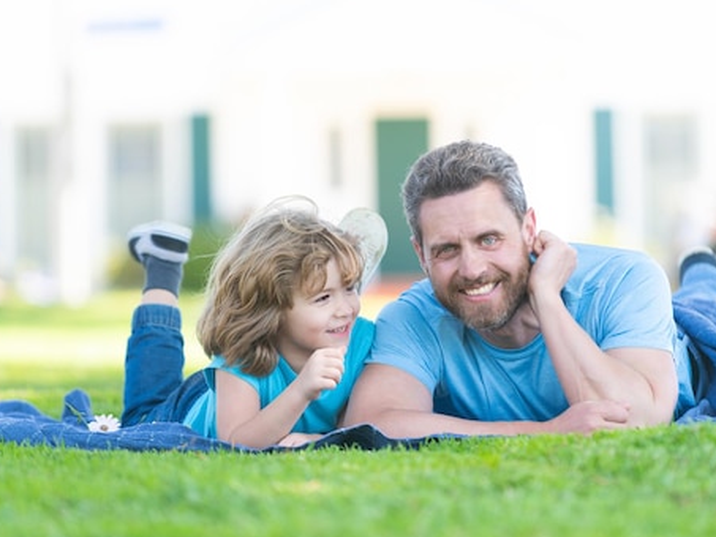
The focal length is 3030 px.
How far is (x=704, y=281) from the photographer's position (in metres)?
14.1

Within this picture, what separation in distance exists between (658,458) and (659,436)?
2.06 feet

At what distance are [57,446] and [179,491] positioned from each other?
2.34m

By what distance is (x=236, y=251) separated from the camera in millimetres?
10916

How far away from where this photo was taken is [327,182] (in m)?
39.5

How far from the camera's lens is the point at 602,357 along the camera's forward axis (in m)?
9.81

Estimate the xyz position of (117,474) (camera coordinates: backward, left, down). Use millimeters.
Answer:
(-8505, 674, 579)

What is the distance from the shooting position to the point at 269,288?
10408mm

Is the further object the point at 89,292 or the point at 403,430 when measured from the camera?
the point at 89,292

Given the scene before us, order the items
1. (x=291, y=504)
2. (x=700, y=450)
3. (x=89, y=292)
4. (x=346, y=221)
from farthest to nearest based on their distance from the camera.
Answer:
(x=89, y=292) → (x=346, y=221) → (x=700, y=450) → (x=291, y=504)

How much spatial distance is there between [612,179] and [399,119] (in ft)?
9.91

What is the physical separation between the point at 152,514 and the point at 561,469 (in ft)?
4.88

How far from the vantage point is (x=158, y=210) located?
130 ft

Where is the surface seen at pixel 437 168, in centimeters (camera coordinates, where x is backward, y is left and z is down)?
(-1018, -27, -34)

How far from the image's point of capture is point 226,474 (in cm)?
824

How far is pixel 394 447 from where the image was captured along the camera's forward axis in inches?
378

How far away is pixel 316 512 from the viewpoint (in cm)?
719

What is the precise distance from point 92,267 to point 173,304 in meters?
25.3

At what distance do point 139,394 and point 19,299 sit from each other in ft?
70.5

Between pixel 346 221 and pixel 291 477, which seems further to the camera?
pixel 346 221

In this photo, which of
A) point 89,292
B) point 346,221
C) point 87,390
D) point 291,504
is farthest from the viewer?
point 89,292

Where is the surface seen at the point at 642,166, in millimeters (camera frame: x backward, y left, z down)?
(-38638, -3630, -1301)
